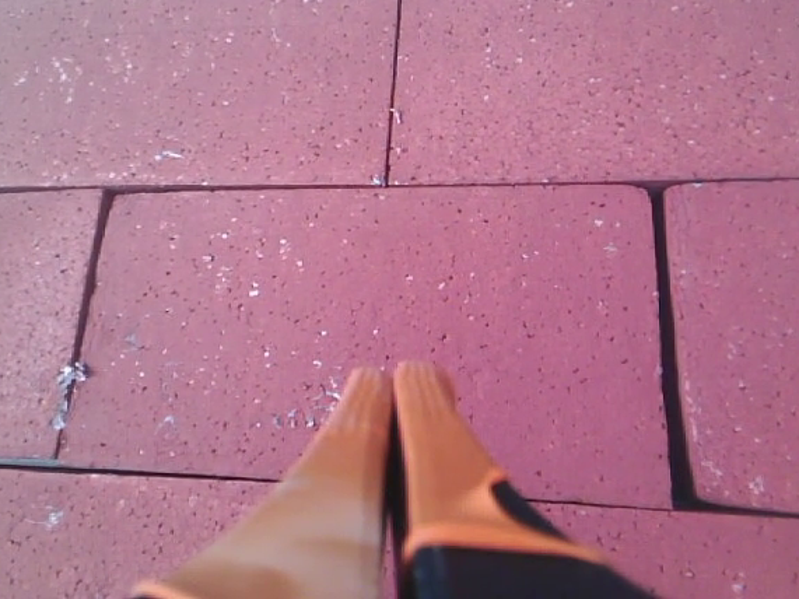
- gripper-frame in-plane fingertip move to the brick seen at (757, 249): right: 13.3 cm, down: 2.2 cm
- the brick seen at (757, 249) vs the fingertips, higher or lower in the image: higher
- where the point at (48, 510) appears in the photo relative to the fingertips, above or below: below
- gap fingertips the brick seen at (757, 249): 18.9 cm
